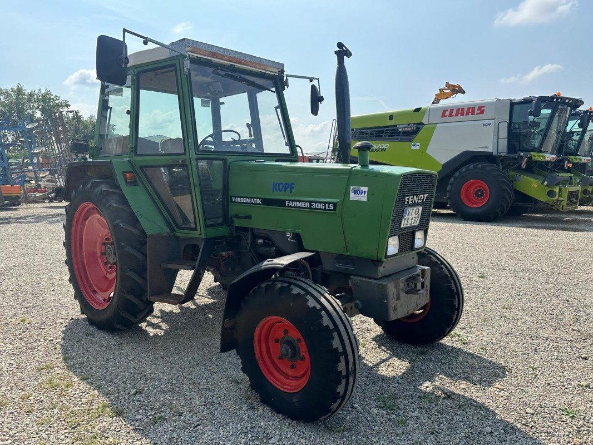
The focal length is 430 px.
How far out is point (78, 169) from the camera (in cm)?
422

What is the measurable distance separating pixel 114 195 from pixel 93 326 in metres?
1.30

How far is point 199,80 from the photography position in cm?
361

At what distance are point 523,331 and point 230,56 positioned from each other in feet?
11.6

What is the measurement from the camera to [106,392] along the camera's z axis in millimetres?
2920

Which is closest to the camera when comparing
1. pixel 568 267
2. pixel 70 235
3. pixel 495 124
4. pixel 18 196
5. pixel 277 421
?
pixel 277 421

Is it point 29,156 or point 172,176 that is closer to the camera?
point 172,176

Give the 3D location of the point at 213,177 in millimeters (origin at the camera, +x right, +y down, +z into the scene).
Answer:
(-676, -371, 3559)

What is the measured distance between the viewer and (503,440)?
241 centimetres

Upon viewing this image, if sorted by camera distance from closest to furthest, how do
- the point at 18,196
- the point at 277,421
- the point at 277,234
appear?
the point at 277,421
the point at 277,234
the point at 18,196

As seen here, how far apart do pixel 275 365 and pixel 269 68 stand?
261 cm

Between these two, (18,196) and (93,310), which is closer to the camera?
(93,310)

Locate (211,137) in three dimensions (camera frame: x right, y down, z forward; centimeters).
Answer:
(-71, -71, 363)

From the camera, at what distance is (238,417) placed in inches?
104

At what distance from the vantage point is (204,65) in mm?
3594

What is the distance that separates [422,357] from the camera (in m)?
3.43

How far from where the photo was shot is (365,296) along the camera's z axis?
2.87 meters

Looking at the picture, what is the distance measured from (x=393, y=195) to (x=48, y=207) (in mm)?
15727

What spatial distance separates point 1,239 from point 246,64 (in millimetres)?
7803

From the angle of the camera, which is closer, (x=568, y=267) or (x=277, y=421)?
(x=277, y=421)

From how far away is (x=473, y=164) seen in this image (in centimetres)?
1095

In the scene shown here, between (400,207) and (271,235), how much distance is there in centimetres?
106

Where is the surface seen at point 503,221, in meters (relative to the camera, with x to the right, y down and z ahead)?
(5.19, -0.03, 10.88)
